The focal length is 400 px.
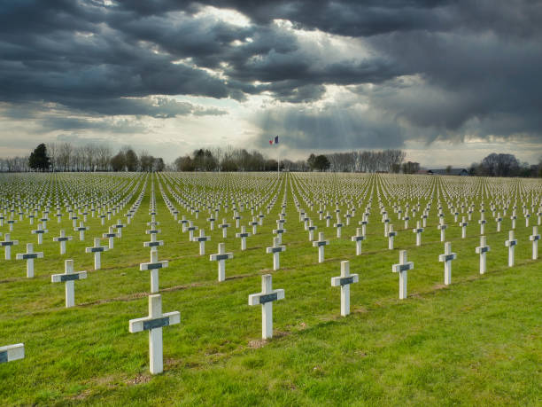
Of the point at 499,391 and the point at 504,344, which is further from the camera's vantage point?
the point at 504,344

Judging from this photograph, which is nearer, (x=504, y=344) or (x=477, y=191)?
(x=504, y=344)

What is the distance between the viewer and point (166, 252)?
12.8 m

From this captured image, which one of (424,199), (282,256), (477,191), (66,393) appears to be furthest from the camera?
(477,191)

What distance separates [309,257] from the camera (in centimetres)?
1176

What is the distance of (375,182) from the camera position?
2393 inches

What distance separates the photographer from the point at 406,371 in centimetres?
465

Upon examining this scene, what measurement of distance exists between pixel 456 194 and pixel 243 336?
35.6 meters

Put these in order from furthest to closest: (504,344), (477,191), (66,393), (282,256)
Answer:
(477,191) → (282,256) → (504,344) → (66,393)

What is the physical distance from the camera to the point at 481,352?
5172 mm

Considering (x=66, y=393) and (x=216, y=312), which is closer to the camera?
(x=66, y=393)

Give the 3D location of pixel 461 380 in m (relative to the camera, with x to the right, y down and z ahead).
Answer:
(2.11, 1.96, 4.47)

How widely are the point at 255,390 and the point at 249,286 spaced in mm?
4262

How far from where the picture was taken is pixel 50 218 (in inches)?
874

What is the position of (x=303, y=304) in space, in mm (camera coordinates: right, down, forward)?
(576, 1798, 7199)

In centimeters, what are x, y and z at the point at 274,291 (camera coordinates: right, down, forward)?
(4, 125, 575)

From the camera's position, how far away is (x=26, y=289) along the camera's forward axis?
8.51 meters

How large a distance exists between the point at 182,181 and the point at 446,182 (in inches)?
1549

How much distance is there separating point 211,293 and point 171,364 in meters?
3.14

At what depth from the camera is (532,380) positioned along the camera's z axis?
4.45 metres

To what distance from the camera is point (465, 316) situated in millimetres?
6457

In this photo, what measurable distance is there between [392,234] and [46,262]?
10326mm

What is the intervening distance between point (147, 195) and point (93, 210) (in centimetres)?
1434
